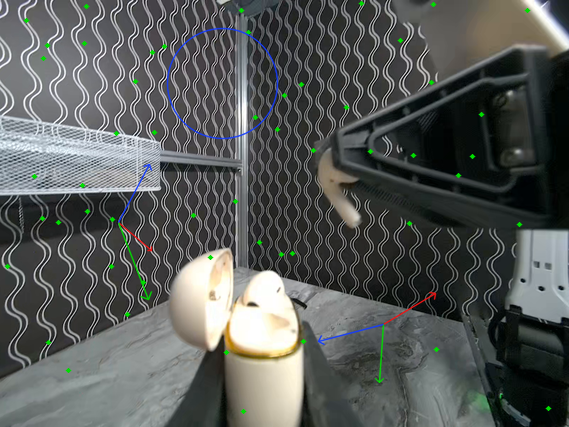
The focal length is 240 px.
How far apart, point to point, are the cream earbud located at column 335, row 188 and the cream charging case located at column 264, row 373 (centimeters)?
7.6
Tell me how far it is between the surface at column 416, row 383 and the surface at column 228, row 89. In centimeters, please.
98.8
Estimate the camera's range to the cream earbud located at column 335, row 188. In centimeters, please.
11.2
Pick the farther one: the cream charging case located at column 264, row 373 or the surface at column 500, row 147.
surface at column 500, row 147
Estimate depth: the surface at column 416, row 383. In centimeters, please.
44.7
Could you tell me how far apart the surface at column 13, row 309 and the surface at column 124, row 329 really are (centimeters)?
20.4
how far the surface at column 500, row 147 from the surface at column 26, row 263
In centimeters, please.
70.6
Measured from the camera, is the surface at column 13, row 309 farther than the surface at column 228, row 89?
No
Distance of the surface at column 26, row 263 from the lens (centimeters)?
44.6
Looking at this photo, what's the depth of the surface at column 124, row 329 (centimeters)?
55.5
